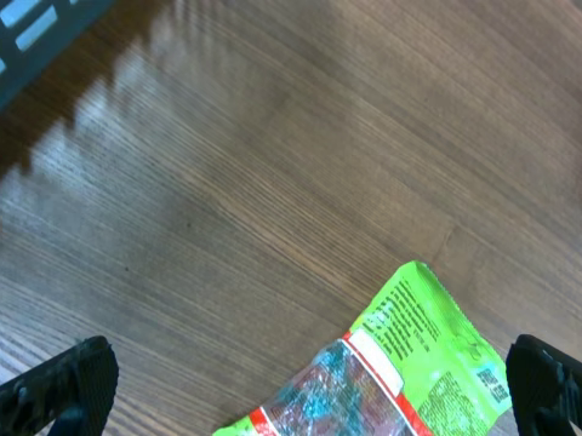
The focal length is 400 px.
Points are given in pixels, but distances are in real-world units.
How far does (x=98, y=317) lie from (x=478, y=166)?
0.987 feet

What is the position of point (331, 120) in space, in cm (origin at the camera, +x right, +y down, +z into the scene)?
(3.1, -7.3, 29.4)

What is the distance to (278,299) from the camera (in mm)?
263

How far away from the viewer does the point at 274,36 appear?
0.964ft

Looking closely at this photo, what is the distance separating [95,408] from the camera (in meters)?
0.09

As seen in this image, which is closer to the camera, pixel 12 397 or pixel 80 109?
pixel 12 397

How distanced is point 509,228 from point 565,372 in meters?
0.28

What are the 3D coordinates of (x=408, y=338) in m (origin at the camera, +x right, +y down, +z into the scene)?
(0.079, 0.081, 0.259)

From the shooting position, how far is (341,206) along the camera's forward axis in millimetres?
285

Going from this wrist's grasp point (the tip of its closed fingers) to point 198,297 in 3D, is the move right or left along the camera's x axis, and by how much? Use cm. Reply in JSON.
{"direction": "left", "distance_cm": 6.3}

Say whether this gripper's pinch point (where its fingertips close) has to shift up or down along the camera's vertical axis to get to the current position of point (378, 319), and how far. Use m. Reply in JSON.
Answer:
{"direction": "down", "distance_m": 0.033}

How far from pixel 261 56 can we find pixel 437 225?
0.18m

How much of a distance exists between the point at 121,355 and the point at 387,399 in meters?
0.17

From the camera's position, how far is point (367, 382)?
24.5 centimetres

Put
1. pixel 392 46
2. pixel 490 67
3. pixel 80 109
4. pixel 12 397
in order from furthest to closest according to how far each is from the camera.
pixel 490 67 → pixel 392 46 → pixel 80 109 → pixel 12 397

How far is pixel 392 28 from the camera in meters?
0.32

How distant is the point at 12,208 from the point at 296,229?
0.556ft

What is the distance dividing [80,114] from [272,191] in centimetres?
12.9

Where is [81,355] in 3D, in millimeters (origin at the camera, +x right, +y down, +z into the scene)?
(-44, 29, 85)

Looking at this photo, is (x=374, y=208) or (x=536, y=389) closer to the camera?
(x=536, y=389)

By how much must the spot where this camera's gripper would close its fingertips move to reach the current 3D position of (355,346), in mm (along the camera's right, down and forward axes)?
(37, 49, 154)

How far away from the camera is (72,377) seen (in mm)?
81

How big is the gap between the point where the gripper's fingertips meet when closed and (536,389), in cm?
5.0

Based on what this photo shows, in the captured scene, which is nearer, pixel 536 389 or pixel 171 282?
pixel 536 389

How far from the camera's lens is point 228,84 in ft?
0.92

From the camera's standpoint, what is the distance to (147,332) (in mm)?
241

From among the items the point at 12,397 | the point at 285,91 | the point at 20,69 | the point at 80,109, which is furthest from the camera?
the point at 285,91
